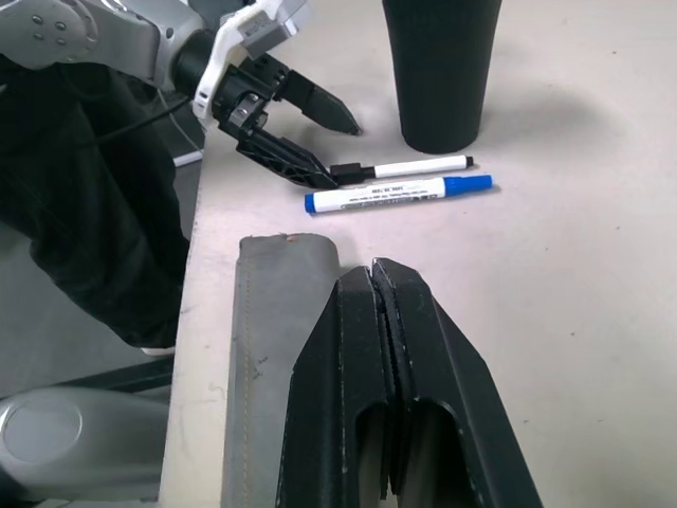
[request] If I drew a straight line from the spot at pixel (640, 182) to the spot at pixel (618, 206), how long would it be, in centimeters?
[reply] They're about 2.8 centimeters apart.
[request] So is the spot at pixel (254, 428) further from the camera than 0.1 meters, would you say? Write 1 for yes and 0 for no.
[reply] 1
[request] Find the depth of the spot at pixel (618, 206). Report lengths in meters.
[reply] Roughly 0.239 meters.
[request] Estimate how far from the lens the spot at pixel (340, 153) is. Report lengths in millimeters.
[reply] 324 millimeters, roughly.
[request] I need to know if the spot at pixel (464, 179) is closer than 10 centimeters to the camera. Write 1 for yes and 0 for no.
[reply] 0
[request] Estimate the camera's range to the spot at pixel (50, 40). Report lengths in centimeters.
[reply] Estimated at 26.1 centimeters.
